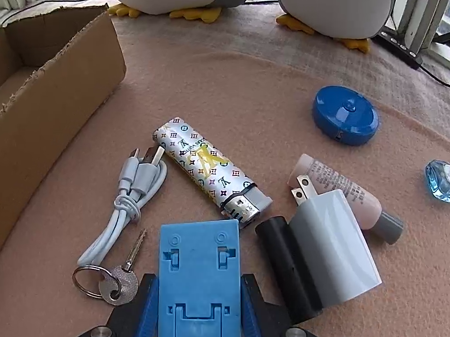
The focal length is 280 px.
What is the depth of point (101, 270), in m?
0.13
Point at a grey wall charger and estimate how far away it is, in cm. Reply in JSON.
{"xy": [331, 253], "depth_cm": 10.2}
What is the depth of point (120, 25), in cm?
26.3
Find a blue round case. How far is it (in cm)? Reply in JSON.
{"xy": [347, 114], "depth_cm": 15.9}
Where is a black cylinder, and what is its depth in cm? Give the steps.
Pixel: (280, 258)
Edges: (273, 275), (305, 262)
Size in pixels = sqrt((305 - 273)^2 + (275 - 262)^2) = 35 px
Physical size: about 1.6 cm
Depth = focal length * physical size / size in pixels = 280 * 1.6 / 35 = 12.8 cm
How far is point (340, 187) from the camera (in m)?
0.13
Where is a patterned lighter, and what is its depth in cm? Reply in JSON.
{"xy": [210, 172], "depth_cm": 14.8}
